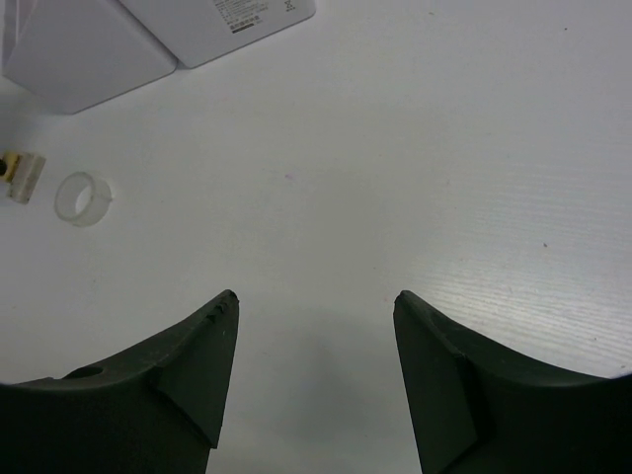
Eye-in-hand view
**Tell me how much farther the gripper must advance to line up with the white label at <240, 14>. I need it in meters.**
roughly 0.292m

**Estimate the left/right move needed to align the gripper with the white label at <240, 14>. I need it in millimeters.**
left: 66mm

